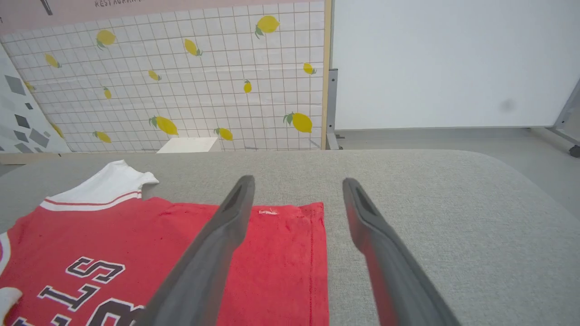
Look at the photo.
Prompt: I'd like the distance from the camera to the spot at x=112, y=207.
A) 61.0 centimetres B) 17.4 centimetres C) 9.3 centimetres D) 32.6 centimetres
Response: D

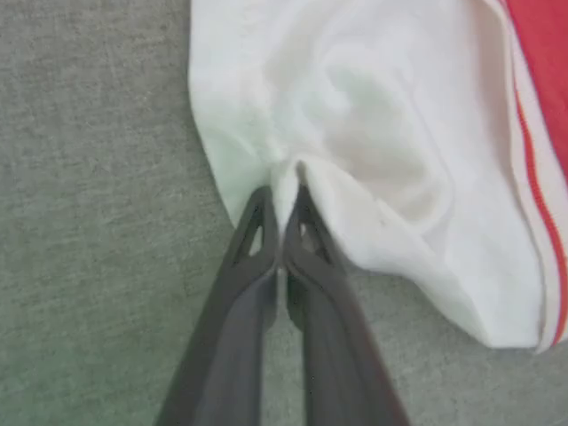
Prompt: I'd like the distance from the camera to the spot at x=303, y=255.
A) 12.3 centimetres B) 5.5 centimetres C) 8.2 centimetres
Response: C

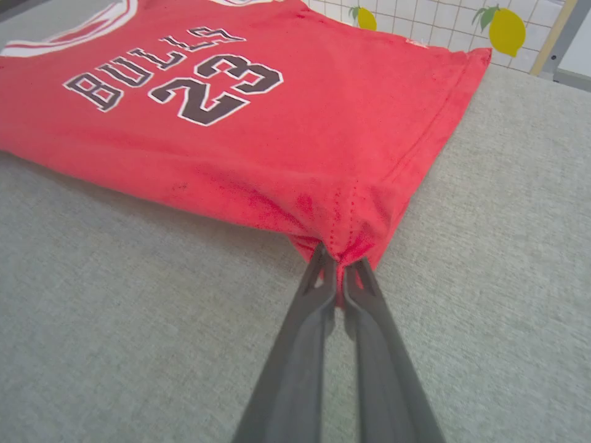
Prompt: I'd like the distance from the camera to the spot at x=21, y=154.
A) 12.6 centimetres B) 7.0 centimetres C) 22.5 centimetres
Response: C

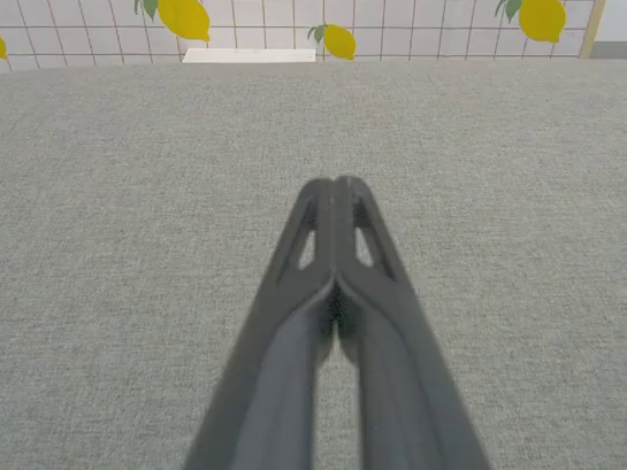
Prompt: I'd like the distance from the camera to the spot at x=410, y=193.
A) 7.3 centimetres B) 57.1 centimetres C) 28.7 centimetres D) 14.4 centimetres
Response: C

